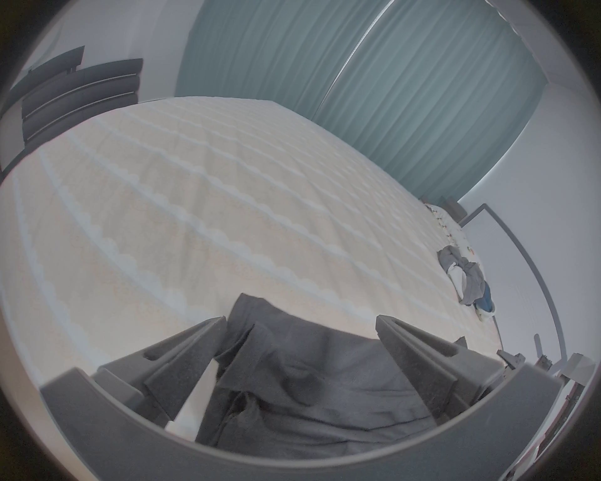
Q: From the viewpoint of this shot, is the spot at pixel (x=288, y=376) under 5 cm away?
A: no
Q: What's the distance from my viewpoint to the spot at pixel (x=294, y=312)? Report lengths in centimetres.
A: 15.2
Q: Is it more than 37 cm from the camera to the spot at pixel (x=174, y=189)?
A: no
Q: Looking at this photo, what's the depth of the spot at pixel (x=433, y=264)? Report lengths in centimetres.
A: 41.0
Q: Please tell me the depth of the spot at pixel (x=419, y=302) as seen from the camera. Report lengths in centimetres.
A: 26.4
